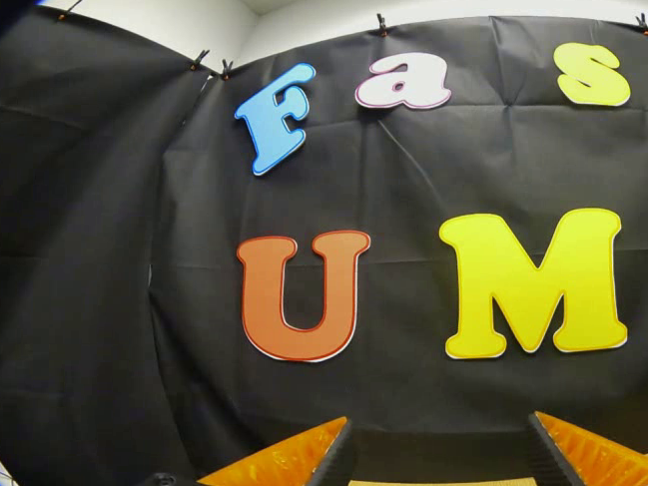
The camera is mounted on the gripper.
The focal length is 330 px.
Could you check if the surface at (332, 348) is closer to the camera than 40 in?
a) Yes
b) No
a) Yes
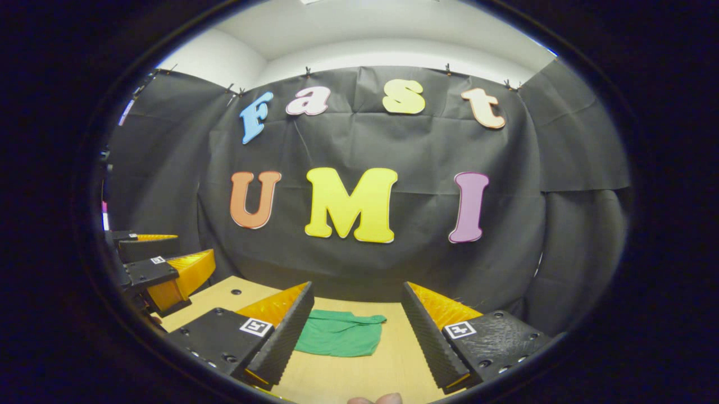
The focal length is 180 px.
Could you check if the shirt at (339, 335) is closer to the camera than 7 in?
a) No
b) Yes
a) No
